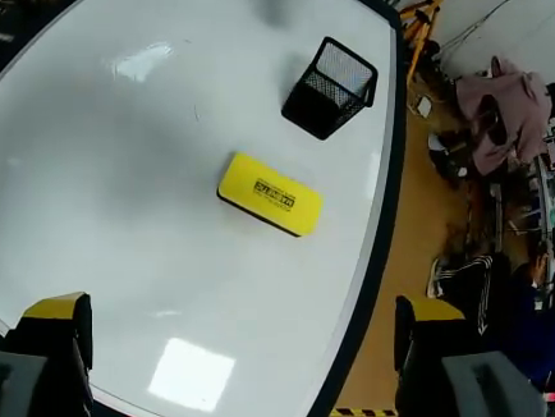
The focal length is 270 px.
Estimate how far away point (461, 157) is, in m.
1.449
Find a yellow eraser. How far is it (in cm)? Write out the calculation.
Location: (252, 186)
Endpoints: (226, 173), (316, 220)
Apparent span = sqrt((316 - 226)^2 + (220 - 173)^2) = 102 px
Actual span: about 10.6 cm
Depth = focal length * actual span / apparent span = 270 * 10.6 / 102 = 28.1 cm
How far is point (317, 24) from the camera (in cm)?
43.4
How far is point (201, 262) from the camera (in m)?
0.262
